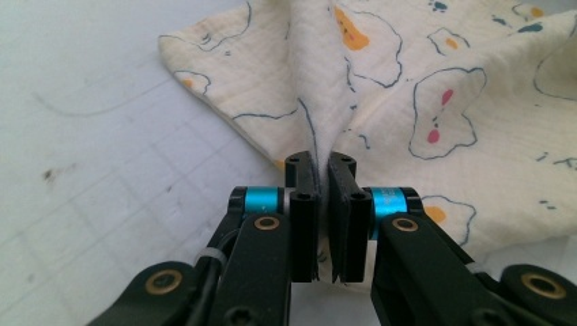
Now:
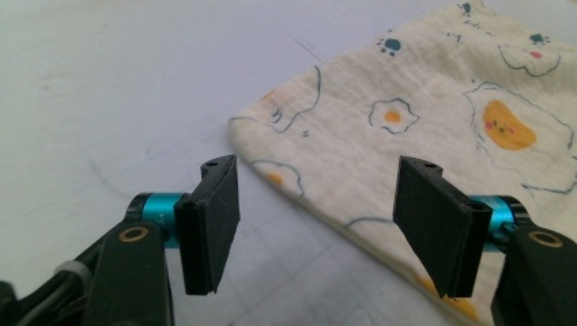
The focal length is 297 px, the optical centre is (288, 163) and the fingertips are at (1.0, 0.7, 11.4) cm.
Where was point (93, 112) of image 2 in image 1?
[30, 56]
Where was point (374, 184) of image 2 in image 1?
[274, 92]
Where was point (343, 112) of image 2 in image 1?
[266, 39]
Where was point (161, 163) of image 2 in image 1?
[99, 88]
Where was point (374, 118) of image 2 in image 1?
[290, 42]
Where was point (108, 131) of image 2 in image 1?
[47, 70]
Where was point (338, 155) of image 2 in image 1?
[251, 70]
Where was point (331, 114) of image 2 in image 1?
[255, 41]
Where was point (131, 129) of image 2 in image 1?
[68, 66]
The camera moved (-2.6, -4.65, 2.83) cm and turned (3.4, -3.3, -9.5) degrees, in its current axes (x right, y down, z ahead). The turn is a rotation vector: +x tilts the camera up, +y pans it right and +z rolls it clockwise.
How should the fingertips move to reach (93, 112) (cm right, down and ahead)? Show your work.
In image 1: (30, 56)
Lens distortion: small
Without the rotation = (30, 56) rotated by (-3.4, 3.3, 9.5) degrees = (82, 43)
Parallax in y = 43 − 112 = -69 px
Pixels from centre = 43 − 163 = -120 px
Depth = (focal length × move down − pixels from centre × move ahead) / parallax = (297 × (-4.65) − (-120) × 2.83) / (-69) = (-1381.05 − (-339.6)) / (-69) = -1041.45 / (-69) = 15.1 cm
Right of the camera ≈ -10.1 cm
Down from the camera ≈ -2.6 cm
Offset = (right, down, depth) − fingertips = (-10.1, -2.6, 15.1) − (1.0, 0.7, 11.4) = (-11.1, -3.3, 3.7) cm
Between the fingers? no
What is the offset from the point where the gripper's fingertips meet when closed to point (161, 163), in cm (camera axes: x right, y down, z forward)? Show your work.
In image 1: (99, 88)
Lens distortion: small
Without the rotation = (99, 88) rotated by (-3.4, 3.3, 9.5) degrees = (137, 81)
Parallax in y = 81 − 163 = -82 px
Pixels from centre = 81 − 163 = -82 px
Depth = (focal length × move down − pixels from centre × move ahead) / parallax = (297 × (-4.65) − (-82) × 2.83) / (-82) = (-1381.05 − (-232.06)) / (-82) = -1148.99 / (-82) = 14.0 cm
Right of the camera = (x − centre x) × depth / focal length = (161 − 288) × 14.0 / 297 = -6.0 cm
Down from the camera = (y − centre y) × depth / focal length = (163 − 163) × 14.0 / 297 = 0.0 cm
Offset = (right, down, depth) − fingertips = (-6.0, 0.0, 14.0) − (1.0, 0.7, 11.4) = (-7.0, -0.7, 2.6) cm
Between the fingers? no
